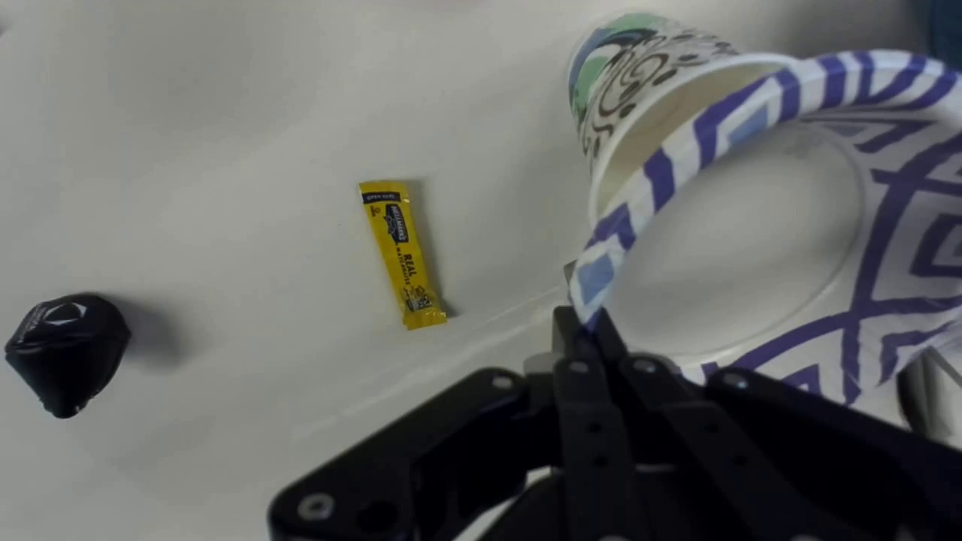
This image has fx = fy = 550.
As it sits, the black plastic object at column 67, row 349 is 5.6cm tall.
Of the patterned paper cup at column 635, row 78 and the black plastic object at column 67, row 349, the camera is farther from the black plastic object.
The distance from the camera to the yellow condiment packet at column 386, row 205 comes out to 31.0cm.
